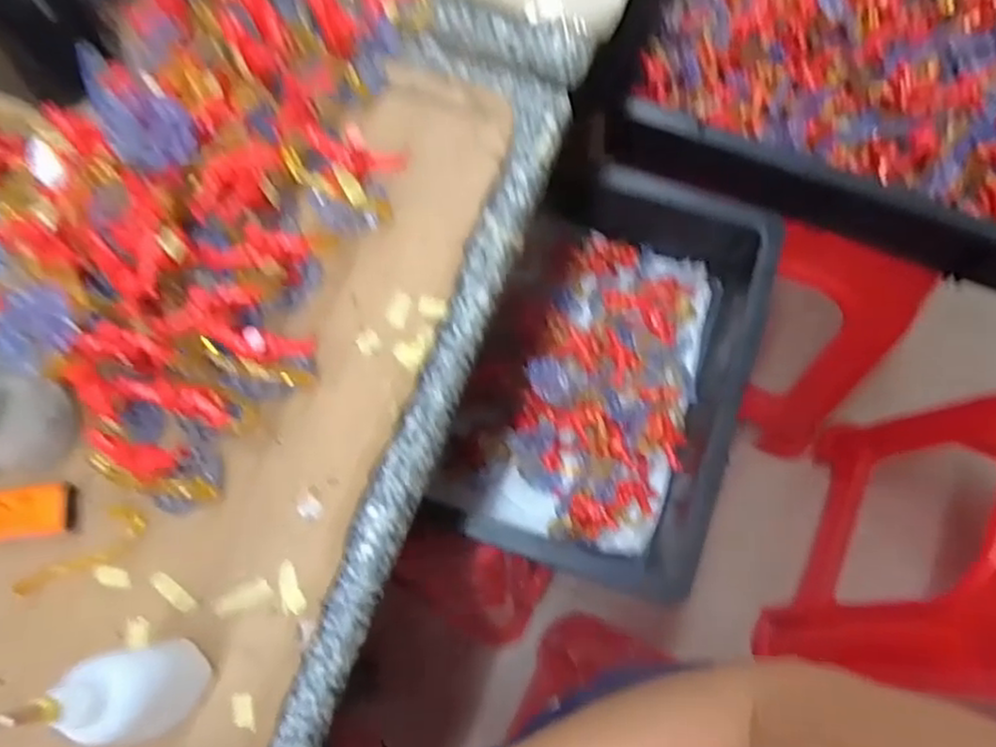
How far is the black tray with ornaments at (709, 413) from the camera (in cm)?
57.1
